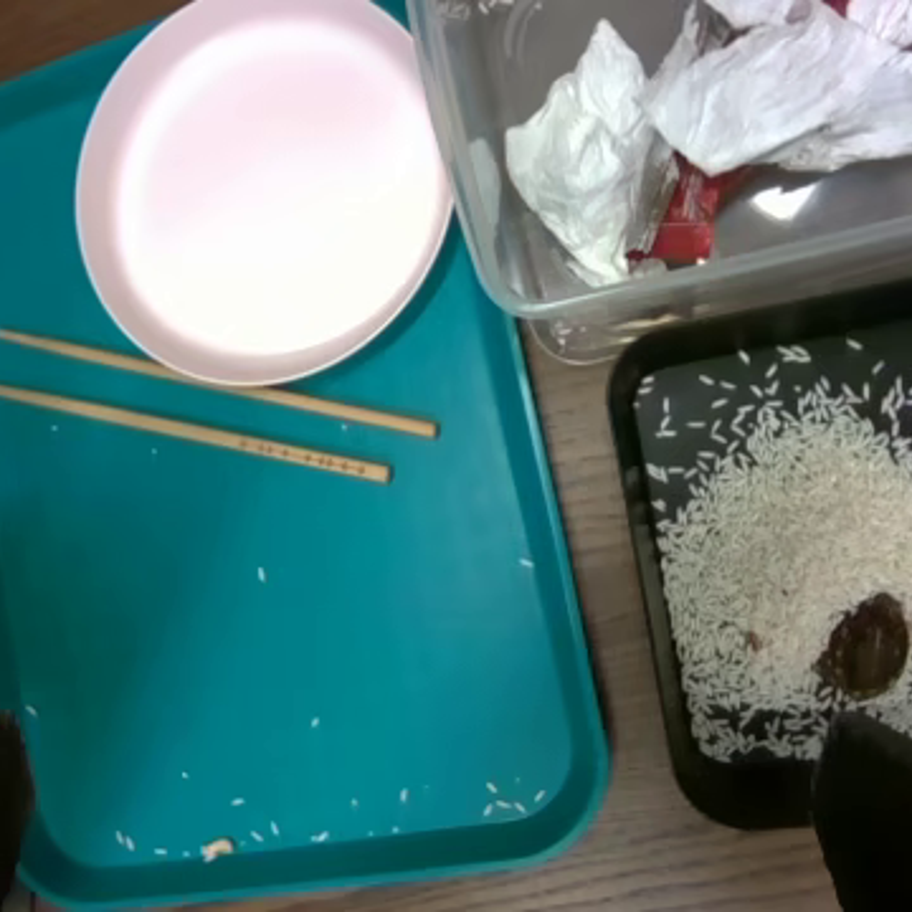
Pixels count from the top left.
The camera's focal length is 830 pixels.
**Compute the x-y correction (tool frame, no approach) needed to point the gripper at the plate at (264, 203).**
Left: 8 cm, up: 2 cm.

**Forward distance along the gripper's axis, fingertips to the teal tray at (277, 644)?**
~24 cm.

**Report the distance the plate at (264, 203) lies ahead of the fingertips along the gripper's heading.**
~33 cm.

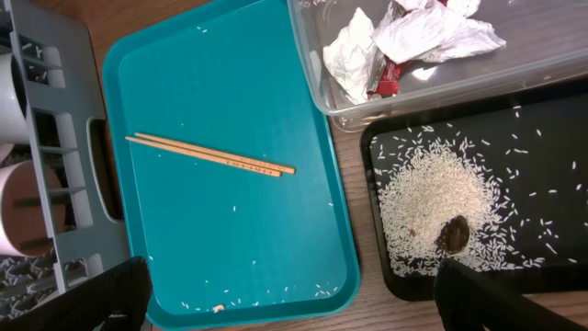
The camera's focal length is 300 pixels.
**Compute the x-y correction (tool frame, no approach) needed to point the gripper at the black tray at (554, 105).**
Right: 27 cm, up: 0 cm.

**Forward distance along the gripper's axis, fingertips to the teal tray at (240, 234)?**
~24 cm.

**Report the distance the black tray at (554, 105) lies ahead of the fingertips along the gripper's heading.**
~23 cm.

